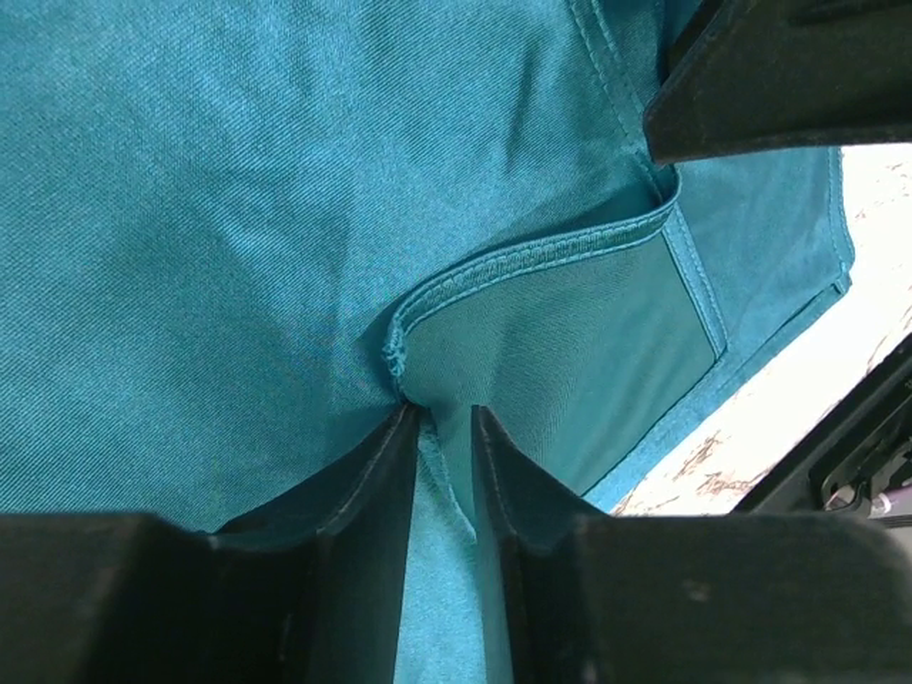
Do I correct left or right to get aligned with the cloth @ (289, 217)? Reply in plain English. Relative to the gripper, the cloth @ (289, 217) is on the left.
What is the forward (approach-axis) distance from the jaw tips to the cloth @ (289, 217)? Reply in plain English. Only counting the approach direction, the cloth @ (289, 217) is forward of the fingertip plane by 15 mm.
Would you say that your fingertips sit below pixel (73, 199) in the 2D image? Yes.
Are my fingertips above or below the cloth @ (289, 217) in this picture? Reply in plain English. The fingertips appear below the cloth @ (289, 217) in the picture.
